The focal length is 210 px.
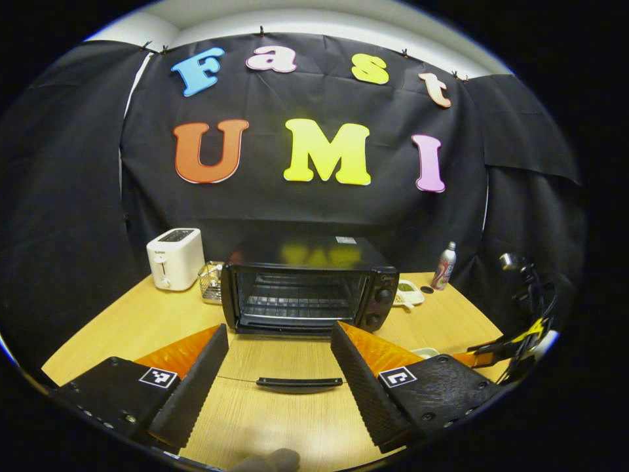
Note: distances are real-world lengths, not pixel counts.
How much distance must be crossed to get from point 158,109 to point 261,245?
789 millimetres

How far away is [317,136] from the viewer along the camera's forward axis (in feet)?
2.237

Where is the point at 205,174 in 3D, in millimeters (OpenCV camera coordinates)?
(-385, -257, 652)

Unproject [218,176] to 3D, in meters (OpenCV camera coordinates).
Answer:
(-0.335, -0.245, 0.663)

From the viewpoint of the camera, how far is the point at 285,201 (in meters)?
0.719

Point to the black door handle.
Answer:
(299, 382)

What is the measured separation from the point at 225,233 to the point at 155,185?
14.15 inches

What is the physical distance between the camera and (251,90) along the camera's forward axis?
59.6 cm

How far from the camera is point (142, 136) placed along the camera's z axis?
1.697 feet

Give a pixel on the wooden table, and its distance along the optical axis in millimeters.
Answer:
[141,324], 311 millimeters

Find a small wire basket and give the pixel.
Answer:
[210,282]

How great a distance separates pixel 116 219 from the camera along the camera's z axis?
0.526m

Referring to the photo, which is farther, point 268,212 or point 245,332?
point 268,212

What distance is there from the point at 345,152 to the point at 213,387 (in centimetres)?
84.2

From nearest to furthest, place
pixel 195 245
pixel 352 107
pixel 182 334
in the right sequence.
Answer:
1. pixel 182 334
2. pixel 195 245
3. pixel 352 107

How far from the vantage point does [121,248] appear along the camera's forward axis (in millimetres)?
557

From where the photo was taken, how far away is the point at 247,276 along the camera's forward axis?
402mm

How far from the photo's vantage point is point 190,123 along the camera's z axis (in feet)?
1.936

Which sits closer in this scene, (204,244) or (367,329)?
(367,329)

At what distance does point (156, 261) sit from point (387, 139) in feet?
3.006
